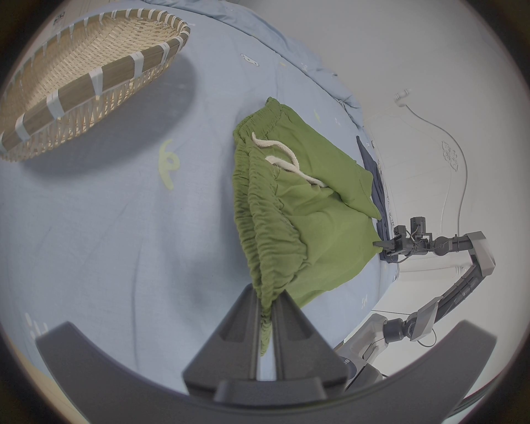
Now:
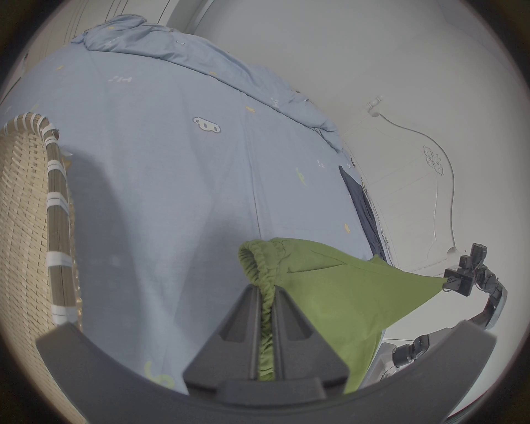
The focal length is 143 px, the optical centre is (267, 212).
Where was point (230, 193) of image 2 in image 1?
[261, 93]
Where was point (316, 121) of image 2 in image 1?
[340, 94]
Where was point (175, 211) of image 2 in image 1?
[225, 84]
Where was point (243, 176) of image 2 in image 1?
[271, 91]
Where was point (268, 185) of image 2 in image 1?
[289, 104]
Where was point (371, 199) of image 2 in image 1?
[384, 181]
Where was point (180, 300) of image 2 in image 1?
[214, 118]
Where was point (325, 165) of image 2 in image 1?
[342, 126]
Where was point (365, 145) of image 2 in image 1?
[388, 131]
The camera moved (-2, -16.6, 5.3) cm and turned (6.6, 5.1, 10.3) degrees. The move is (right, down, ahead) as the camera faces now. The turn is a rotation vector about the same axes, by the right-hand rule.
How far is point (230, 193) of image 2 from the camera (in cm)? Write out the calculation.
In image 1: (261, 93)
Lens distortion: too large to triangulate
Depth by eye ~ 19.0 cm
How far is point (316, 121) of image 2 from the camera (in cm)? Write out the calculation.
In image 1: (340, 94)
Lens distortion: too large to triangulate
Depth by eye ~ 64.3 cm
